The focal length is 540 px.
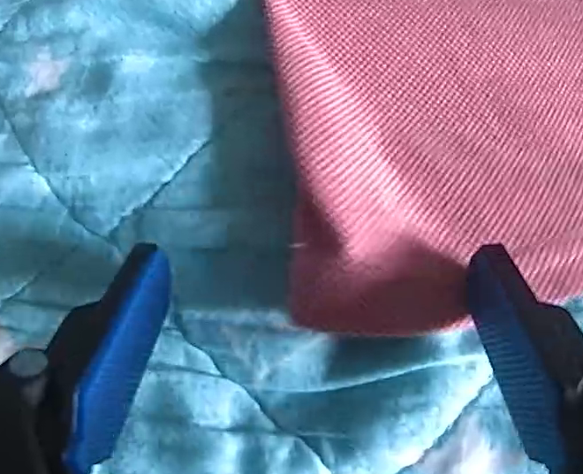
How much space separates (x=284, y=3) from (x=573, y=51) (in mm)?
94

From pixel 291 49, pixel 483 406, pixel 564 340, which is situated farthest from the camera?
pixel 291 49

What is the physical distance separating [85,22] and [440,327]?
0.143 m

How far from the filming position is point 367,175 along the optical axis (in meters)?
0.126

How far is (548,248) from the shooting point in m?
0.122

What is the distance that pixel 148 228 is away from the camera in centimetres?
13.7

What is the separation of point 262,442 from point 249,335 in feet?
0.084

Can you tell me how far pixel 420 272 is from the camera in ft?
0.383

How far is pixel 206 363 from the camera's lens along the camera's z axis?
12.5 centimetres

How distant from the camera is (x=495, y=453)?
0.365 feet

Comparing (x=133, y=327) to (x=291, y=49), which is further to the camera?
(x=291, y=49)

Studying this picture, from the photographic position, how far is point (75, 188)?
0.467ft

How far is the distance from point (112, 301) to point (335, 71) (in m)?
0.083

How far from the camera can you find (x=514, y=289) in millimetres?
96

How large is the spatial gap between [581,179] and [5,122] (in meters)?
0.171

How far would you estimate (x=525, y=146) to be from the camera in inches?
5.33

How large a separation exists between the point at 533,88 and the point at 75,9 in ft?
0.497

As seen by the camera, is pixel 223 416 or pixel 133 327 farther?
pixel 223 416

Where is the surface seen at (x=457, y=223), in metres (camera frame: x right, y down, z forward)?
(0.039, -0.002, 0.126)

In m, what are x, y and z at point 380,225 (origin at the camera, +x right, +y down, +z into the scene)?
(0.020, -0.002, 0.121)

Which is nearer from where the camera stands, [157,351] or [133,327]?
[133,327]

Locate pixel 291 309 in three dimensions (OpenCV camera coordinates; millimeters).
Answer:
(0, 16, 119)

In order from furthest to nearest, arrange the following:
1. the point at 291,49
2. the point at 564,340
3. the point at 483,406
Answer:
the point at 291,49, the point at 483,406, the point at 564,340
